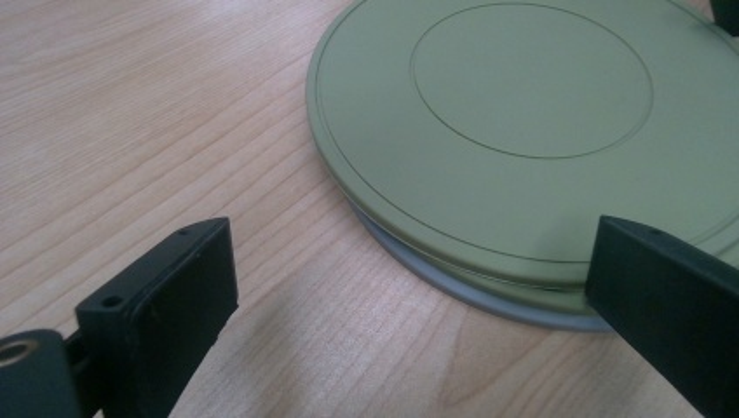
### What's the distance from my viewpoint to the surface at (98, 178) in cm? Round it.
Looks like 14 centimetres.

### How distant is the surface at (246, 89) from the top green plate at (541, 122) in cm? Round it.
Estimated: 12 centimetres.

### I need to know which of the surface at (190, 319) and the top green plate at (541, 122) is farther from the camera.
The farther one is the top green plate at (541, 122).

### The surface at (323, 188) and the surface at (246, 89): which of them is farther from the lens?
Farther: the surface at (246, 89)

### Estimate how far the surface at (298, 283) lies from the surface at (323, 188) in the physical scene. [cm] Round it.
Estimated: 3 centimetres.

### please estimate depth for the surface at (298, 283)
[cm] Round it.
About 12 centimetres.

